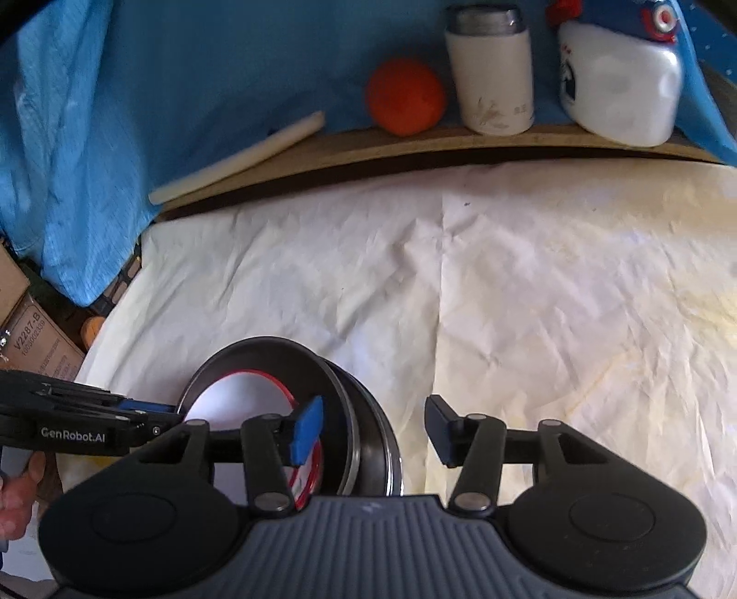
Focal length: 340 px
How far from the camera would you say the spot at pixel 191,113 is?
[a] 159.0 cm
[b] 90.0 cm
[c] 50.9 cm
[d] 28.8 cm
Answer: d
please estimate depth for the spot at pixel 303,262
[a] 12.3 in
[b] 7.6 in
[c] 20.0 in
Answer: a
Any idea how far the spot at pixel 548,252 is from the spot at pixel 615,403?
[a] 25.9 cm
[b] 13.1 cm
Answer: b
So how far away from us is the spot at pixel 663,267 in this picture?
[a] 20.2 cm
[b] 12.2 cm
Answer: a
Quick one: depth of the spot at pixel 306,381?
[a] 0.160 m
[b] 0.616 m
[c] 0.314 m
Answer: a
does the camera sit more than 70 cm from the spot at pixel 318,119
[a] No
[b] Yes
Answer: a
